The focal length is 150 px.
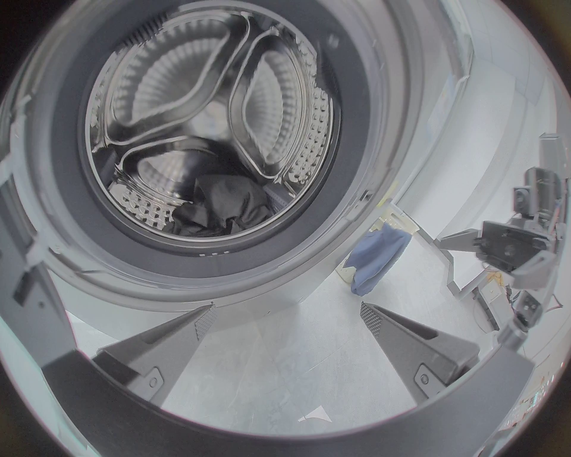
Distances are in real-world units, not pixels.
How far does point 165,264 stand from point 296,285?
0.877 ft

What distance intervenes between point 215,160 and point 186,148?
76 mm

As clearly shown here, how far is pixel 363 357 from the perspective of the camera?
436mm

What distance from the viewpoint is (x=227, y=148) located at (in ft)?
1.092

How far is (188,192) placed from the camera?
0.340 m

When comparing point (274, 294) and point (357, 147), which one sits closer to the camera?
point (357, 147)

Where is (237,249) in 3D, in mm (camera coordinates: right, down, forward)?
(-80, 35, 252)

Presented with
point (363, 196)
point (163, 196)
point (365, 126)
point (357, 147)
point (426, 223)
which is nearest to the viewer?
point (365, 126)

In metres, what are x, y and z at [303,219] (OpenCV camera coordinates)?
(0.029, -0.014, 0.248)

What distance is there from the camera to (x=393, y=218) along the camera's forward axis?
769mm

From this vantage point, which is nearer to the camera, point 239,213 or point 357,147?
point 357,147

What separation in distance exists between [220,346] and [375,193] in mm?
530

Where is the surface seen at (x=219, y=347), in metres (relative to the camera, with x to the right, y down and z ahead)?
(-0.188, 0.343, 0.352)

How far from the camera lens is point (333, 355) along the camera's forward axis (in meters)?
0.426

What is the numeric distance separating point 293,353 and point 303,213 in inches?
17.59

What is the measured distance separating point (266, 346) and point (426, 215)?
2412mm

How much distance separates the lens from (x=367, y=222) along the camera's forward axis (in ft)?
0.895

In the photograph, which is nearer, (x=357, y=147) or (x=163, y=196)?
(x=357, y=147)

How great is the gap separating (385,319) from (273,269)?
7.23 inches

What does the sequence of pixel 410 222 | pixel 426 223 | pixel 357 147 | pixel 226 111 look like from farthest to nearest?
pixel 426 223 > pixel 410 222 > pixel 226 111 > pixel 357 147

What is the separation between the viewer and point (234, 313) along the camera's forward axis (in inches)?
12.03

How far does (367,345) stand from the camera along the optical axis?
47.8 cm

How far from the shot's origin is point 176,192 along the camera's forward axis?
0.330m
